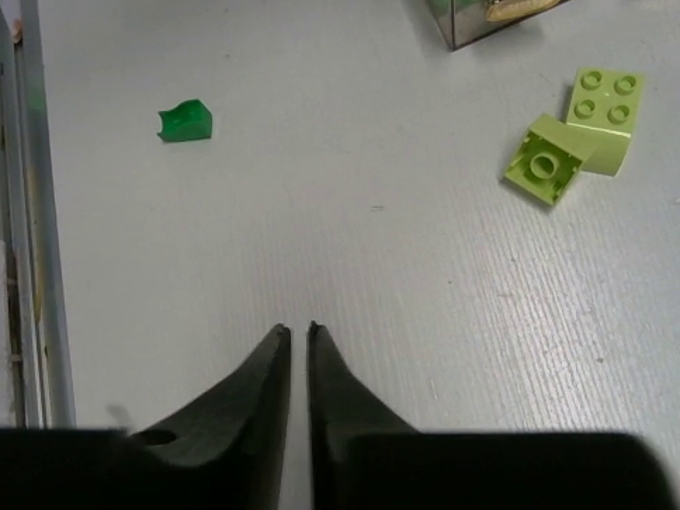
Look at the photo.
Looking at this photo, what's the depth of the spot at pixel <166, 52>, in inches?
14 inches

Looking at this photo, what's the depth of the spot at pixel <75, 142>, in inches?
14 inches

Looking at this photo, what's the depth of the spot at pixel <578, 239>, in inches?
11 inches

Looking at this photo, what's the depth of the spot at pixel <170, 405>, in inches?
12 inches

Looking at this photo, what's the depth of the spot at pixel <416, 167>, in inches?
12 inches

Looking at this photo, what's the depth of the spot at pixel <363, 257>, in inches?
12 inches

